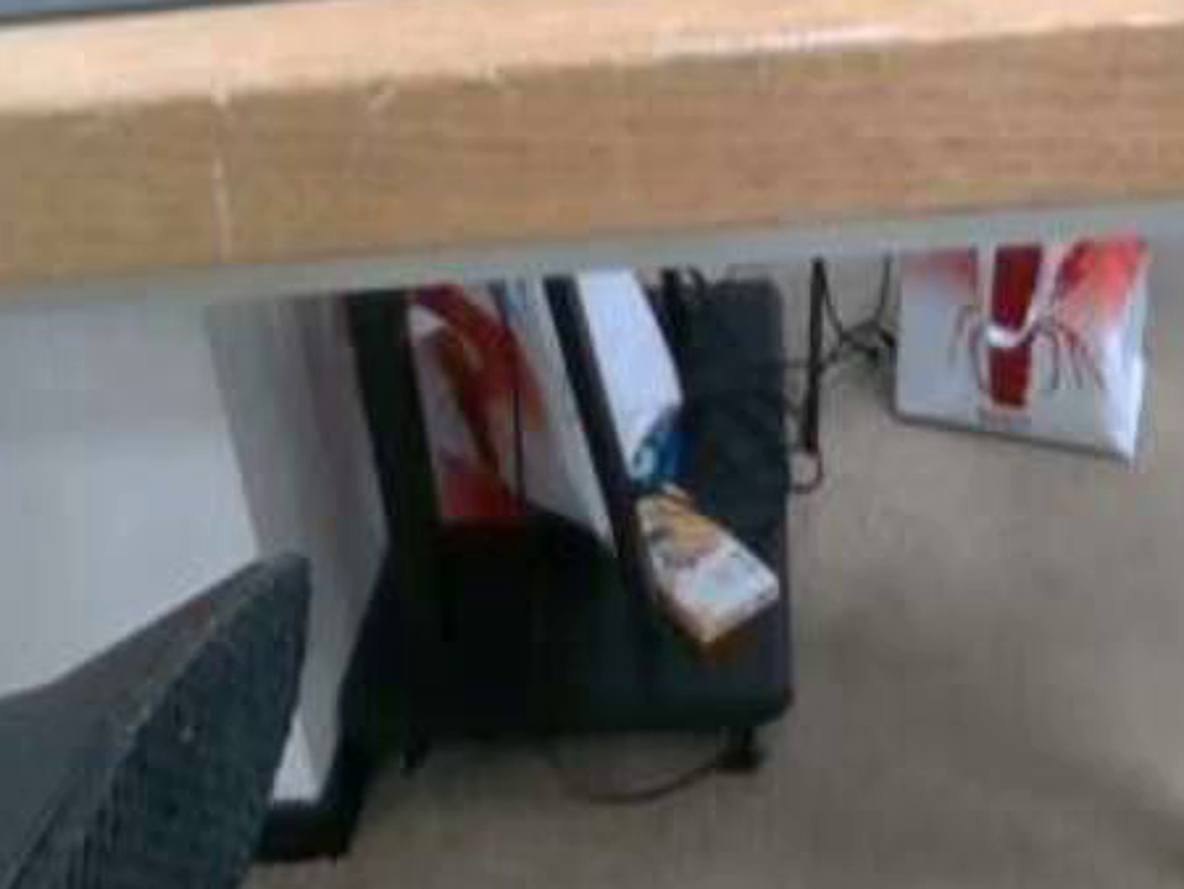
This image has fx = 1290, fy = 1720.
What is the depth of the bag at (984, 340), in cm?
148.2
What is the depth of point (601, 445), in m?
1.127
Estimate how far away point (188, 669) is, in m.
0.090
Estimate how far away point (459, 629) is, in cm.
123.3
